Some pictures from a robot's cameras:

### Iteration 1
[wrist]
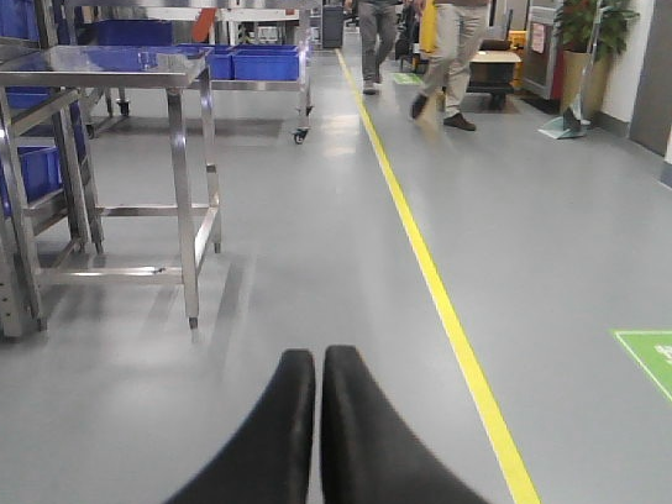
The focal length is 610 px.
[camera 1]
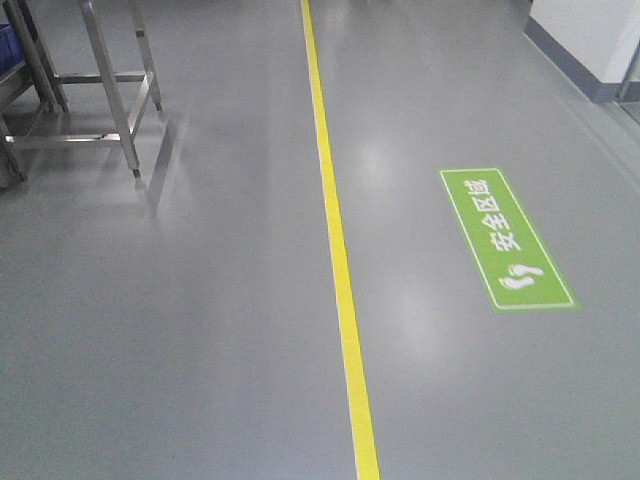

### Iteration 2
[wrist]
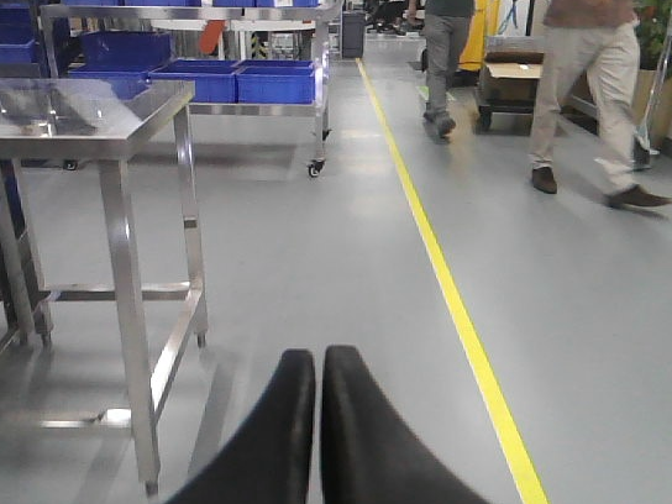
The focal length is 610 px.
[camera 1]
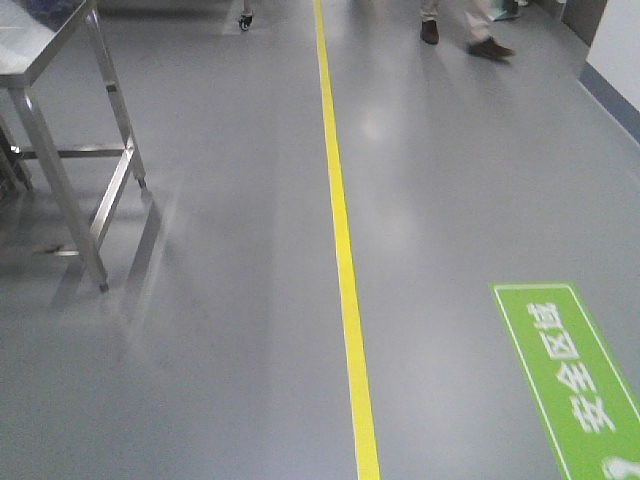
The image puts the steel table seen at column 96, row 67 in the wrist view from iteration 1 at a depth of 1.67m.
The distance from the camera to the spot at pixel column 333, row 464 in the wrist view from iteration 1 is 0.10m.
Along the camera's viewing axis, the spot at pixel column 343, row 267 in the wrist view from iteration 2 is 2.28m out.
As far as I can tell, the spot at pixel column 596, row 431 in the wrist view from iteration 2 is 1.49m from the camera.
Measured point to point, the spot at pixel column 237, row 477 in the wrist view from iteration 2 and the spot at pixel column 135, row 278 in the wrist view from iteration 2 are 1.10m apart.
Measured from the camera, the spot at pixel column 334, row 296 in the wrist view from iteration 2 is 2.07m away.
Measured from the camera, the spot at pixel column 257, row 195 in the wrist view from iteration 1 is 3.02m away.
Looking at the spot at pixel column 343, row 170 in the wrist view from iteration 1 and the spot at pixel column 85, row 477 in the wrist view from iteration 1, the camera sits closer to the spot at pixel column 85, row 477 in the wrist view from iteration 1.
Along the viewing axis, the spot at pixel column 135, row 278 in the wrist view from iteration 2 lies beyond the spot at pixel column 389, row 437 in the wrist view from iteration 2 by 1.04m.
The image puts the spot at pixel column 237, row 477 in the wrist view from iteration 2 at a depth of 0.07m.
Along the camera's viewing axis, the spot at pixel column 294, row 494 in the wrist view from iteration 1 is 0.07m out.
